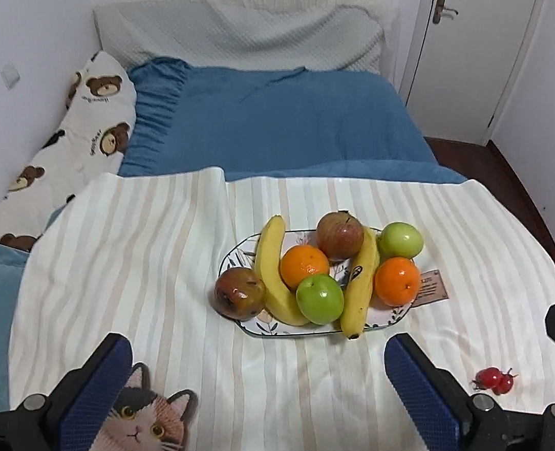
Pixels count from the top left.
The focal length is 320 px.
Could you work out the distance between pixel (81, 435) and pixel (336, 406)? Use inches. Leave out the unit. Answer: 12.2
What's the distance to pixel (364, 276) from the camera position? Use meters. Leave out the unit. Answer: 0.373
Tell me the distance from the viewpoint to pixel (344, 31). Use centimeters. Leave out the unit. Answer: 131.7
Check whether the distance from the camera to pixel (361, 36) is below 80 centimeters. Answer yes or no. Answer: No.
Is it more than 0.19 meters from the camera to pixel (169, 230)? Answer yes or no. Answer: Yes.
